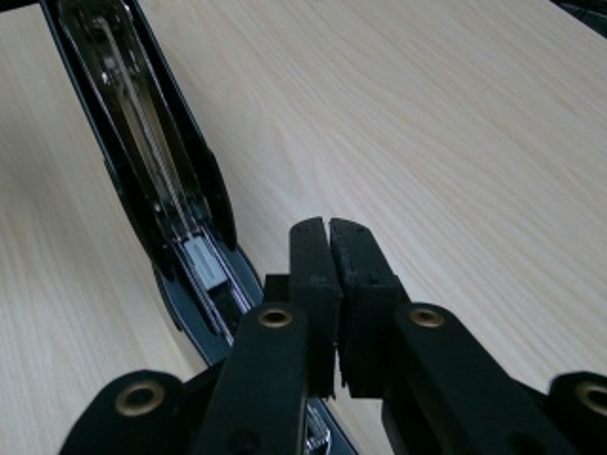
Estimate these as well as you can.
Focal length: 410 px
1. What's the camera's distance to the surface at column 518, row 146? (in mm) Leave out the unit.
325
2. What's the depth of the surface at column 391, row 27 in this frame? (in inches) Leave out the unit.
15.3
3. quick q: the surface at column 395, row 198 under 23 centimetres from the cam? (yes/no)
No
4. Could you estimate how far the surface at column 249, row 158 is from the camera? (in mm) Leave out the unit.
296
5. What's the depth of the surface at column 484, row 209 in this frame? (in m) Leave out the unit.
0.292
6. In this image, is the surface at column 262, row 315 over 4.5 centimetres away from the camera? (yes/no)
Yes
